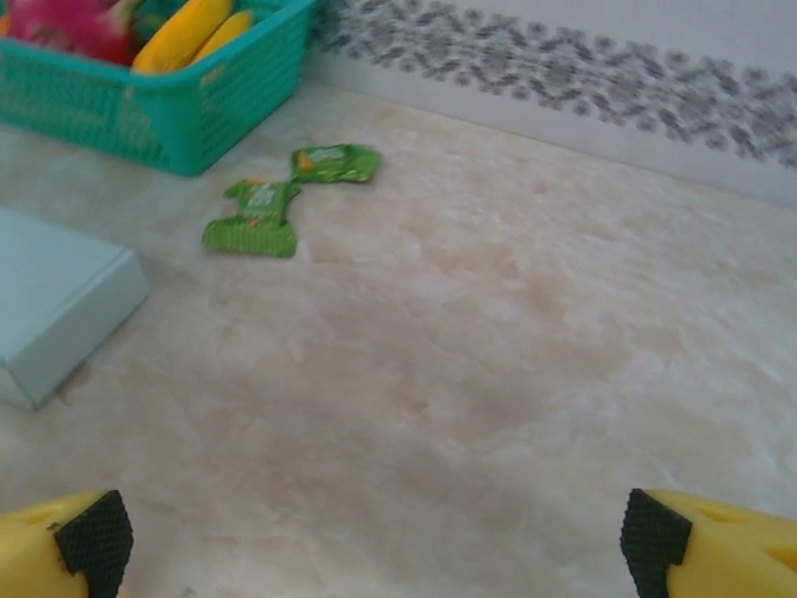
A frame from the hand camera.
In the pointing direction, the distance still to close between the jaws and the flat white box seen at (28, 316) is 19 cm.
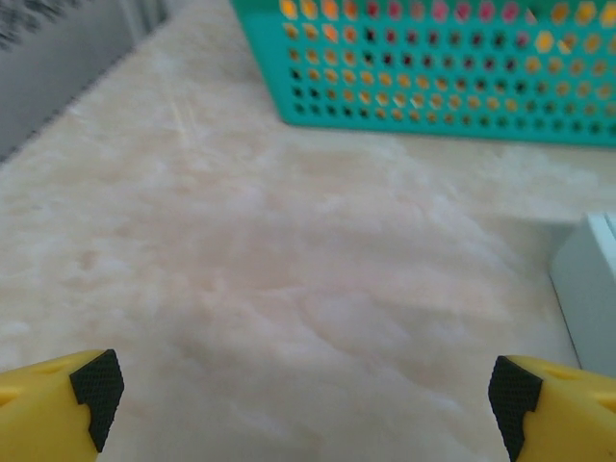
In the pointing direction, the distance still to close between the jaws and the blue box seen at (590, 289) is 6 cm.
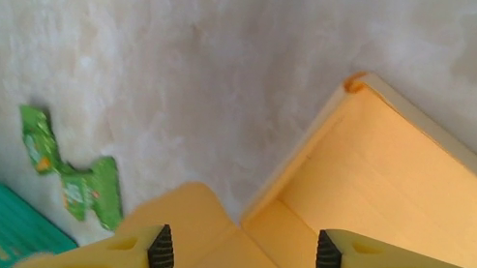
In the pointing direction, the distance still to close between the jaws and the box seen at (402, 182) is 10 cm.
